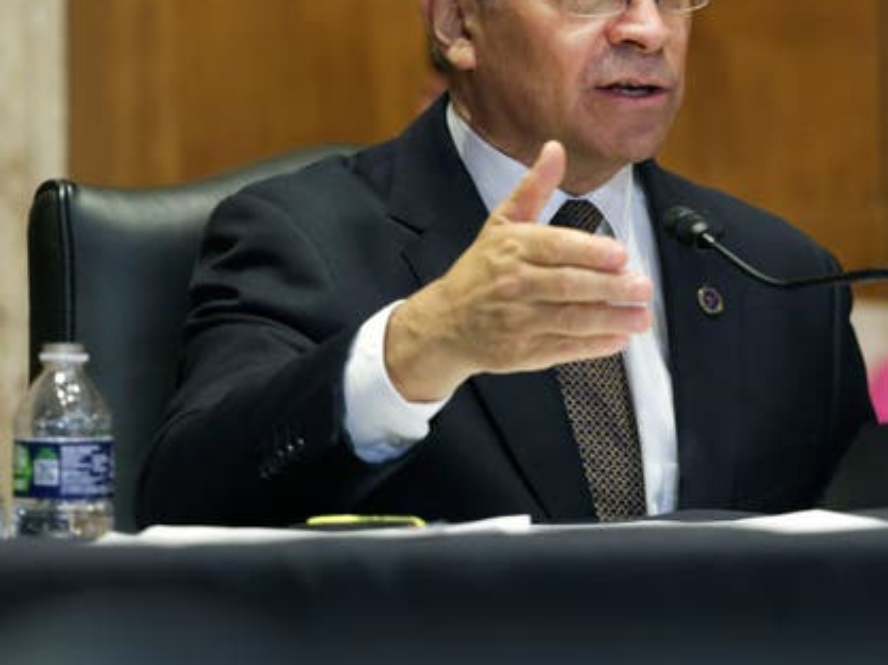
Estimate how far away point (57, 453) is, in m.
4.148
